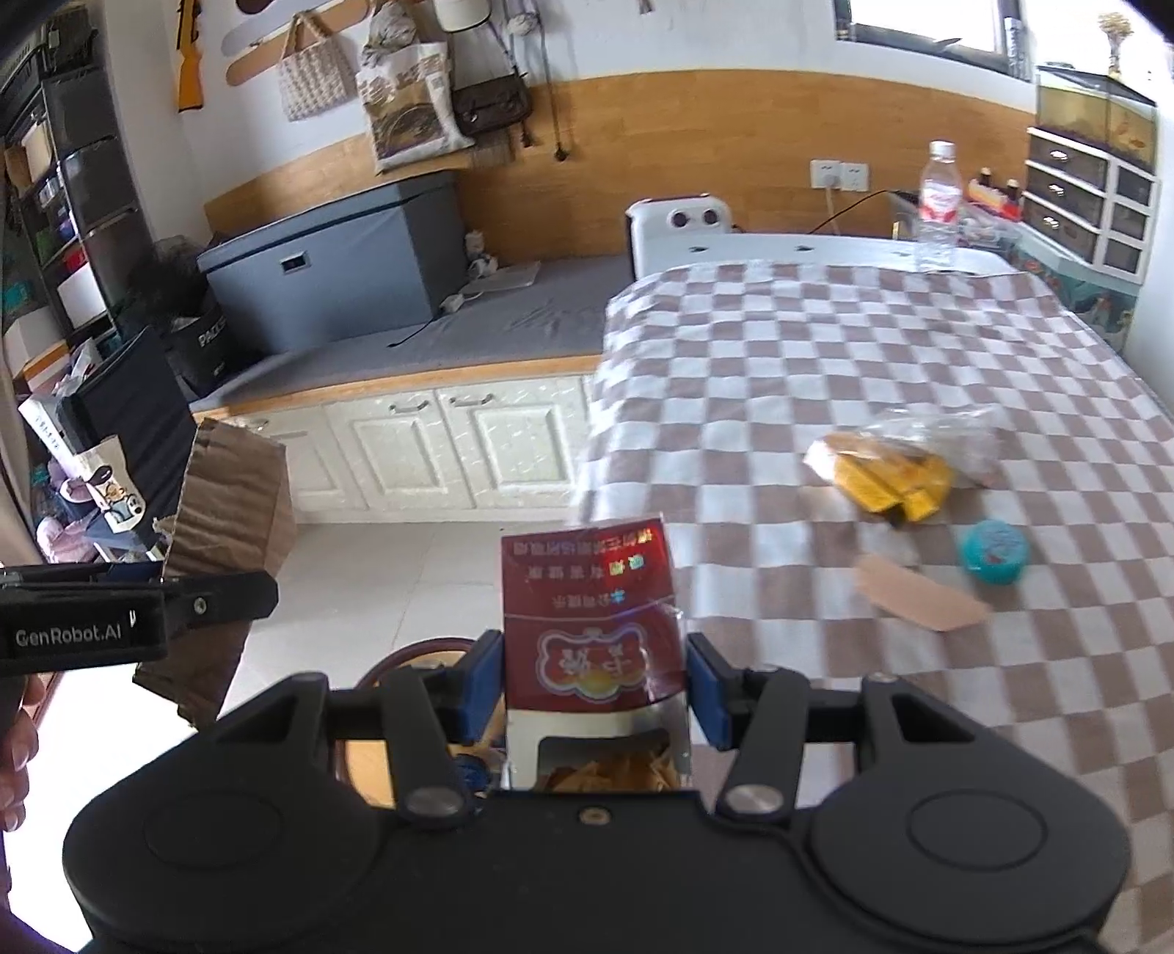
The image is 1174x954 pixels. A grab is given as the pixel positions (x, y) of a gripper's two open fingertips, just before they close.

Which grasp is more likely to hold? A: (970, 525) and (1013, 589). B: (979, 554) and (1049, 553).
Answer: A

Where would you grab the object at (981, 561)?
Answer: [[953, 530], [1032, 580]]

